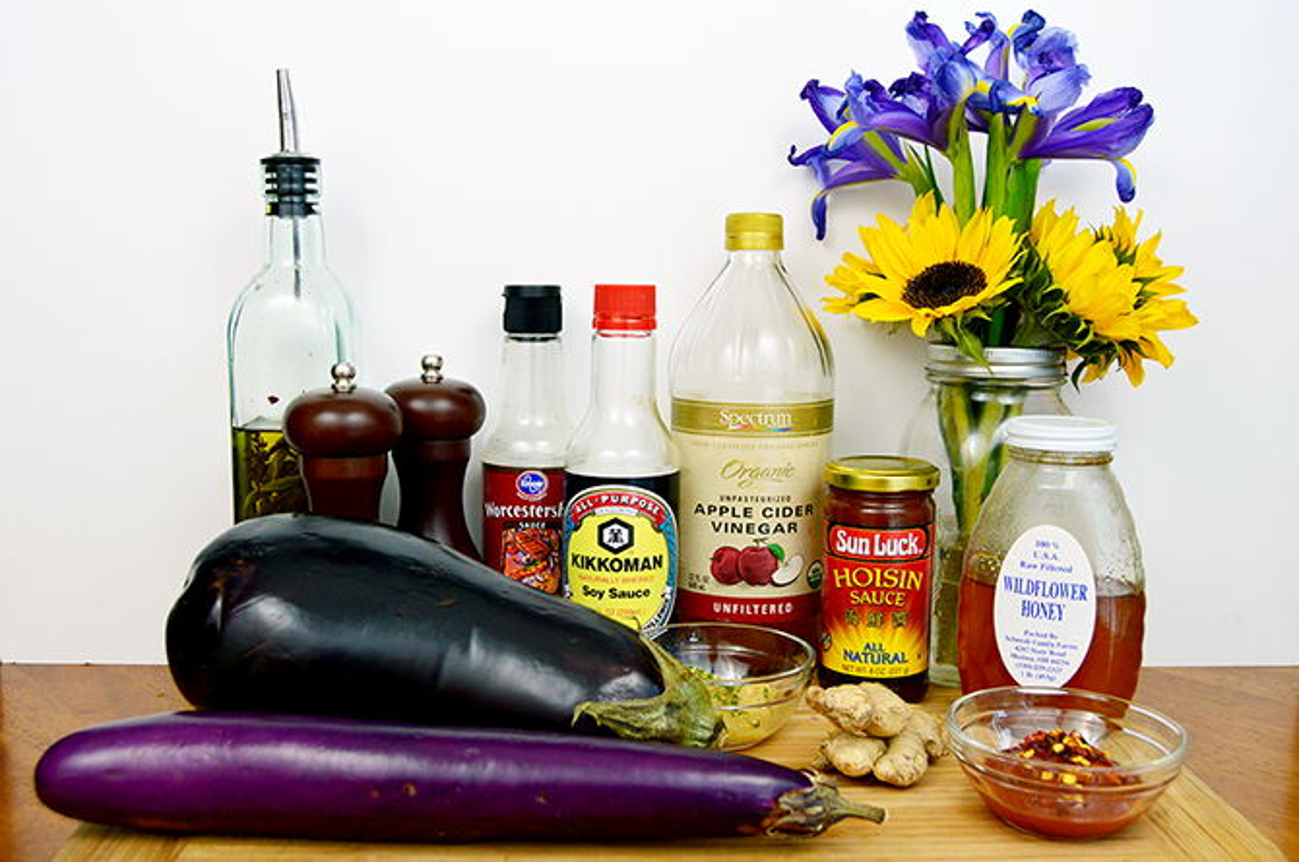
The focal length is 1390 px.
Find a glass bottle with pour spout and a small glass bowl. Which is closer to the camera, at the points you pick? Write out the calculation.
Glass bottle with pour spout: pixel (282, 326), depth: about 79.7 cm
Small glass bowl: pixel (1057, 783), depth: about 59.9 cm
Compare the depths: 59.9 < 79.7
Closer: small glass bowl
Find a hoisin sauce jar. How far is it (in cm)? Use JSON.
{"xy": [879, 572], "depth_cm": 72.8}
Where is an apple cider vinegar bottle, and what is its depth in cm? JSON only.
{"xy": [751, 442], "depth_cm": 77.2}
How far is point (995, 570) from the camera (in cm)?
70.8
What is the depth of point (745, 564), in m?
0.778
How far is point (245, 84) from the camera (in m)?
0.831
